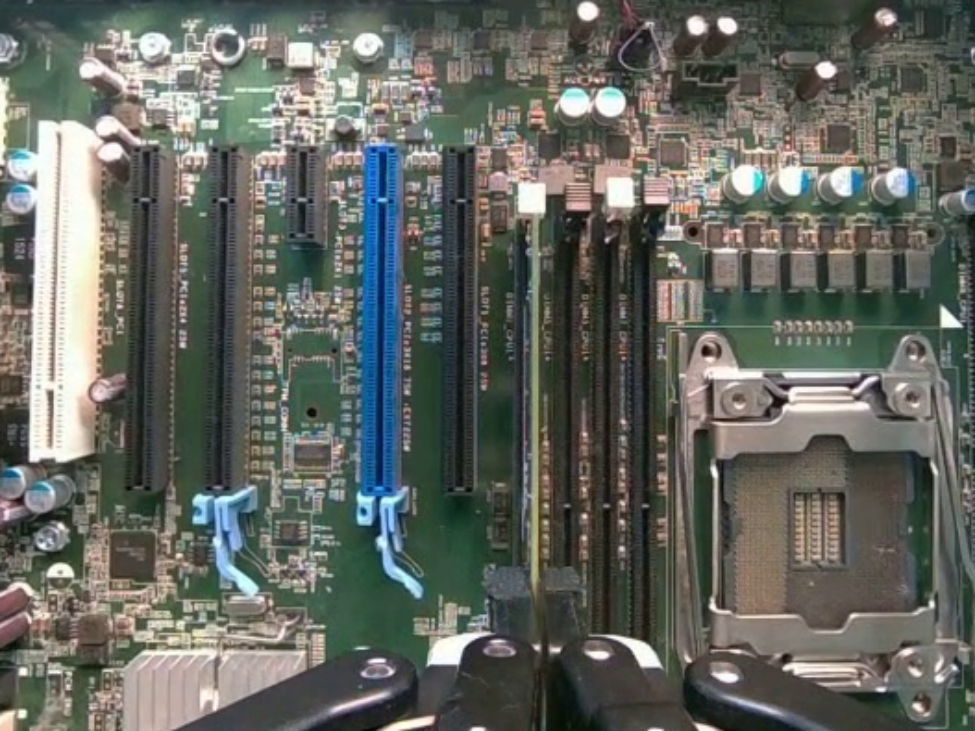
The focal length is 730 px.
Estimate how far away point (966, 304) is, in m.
0.198
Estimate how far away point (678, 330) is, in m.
0.197
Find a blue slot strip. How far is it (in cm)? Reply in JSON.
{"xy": [382, 317], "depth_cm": 18.9}
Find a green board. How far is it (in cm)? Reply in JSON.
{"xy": [317, 411], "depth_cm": 19.5}
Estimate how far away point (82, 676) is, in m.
0.191
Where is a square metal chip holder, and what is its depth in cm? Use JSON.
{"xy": [826, 504], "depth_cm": 19.3}
